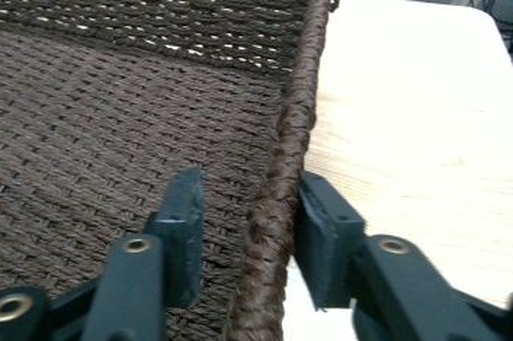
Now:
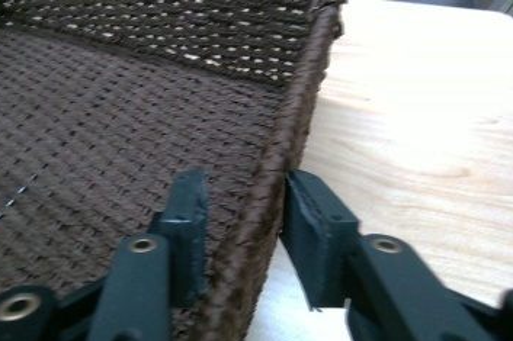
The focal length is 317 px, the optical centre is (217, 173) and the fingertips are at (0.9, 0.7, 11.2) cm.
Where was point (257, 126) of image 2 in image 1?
[246, 112]
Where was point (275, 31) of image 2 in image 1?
[259, 16]
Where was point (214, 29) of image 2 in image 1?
[196, 17]
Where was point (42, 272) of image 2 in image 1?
[33, 272]
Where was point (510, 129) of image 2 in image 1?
[498, 119]
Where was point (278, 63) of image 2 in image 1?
[261, 49]
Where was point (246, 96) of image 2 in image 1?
[232, 84]
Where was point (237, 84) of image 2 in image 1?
[222, 73]
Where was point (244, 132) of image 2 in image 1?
[234, 119]
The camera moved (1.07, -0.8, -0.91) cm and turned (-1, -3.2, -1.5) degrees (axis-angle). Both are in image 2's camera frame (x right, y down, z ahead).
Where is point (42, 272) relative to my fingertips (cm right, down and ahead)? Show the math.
In image 1: (33, 272)
Lens distortion: small, but there's too little parallax to triangulate reliably
Depth by eye ≈ 19.1 cm
Right of the camera = (x - centre x) * depth / focal length = (42 - 217) * 19.1 / 317 = -10.5 cm
Down from the camera = (y - centre y) * depth / focal length = (272 - 173) * 19.1 / 317 = 6.0 cm
Offset = (right, down, depth) - fingertips = (-10.5, 6.0, 19.1) - (0.9, 0.7, 11.2) = (-11.4, 5.3, 7.9) cm
Between the fingers? no
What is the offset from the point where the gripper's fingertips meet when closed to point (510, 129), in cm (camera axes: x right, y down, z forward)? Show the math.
In image 1: (498, 119)
Lens distortion: small
Corrected for the turn = (498, 119) rotated by (1, 3.2, 1.5) degrees = (534, 118)
Parallax in x = 534 - 510 = 24 px
Pixels from centre = 534 - 217 = 317 px
Depth = (focal length * move right - pixels from centre * move ahead) / parallax = (317 * 1.07 - 317 * (-0.91)) / 24 = (339.19 - (-288.47)) / 24 = 627.66 / 24 = 26.2 cm
Right of the camera ≈ 24.5 cm
Down from the camera ≈ -3.7 cm
Offset = (right, down, depth) - fingertips = (24.5, -3.7, 26.2) - (0.9, 0.7, 11.2) = (23.6, -4.4, 15.0) cm
Between the fingers? no
